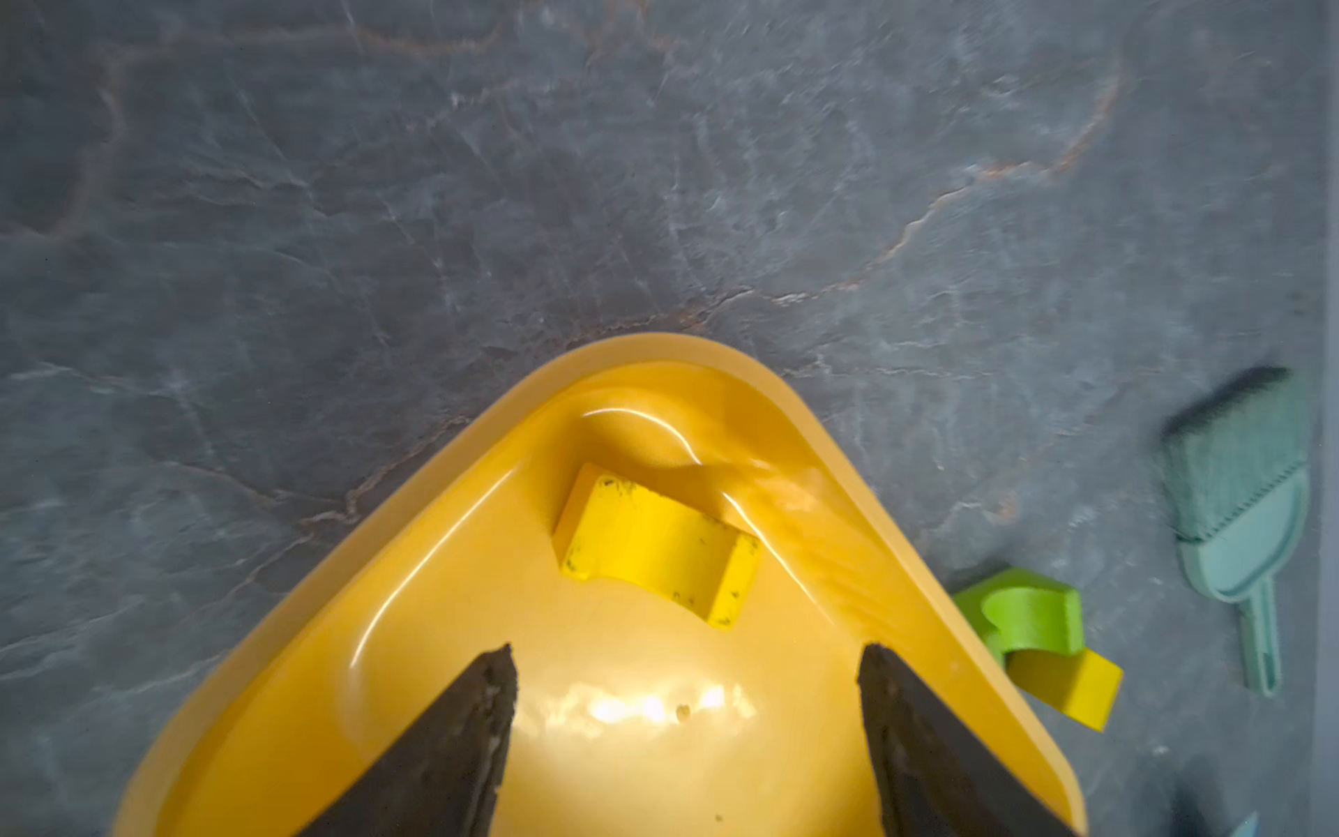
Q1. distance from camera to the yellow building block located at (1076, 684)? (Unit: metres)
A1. 0.206 metres

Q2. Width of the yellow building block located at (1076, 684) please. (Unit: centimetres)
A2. 2.5 centimetres

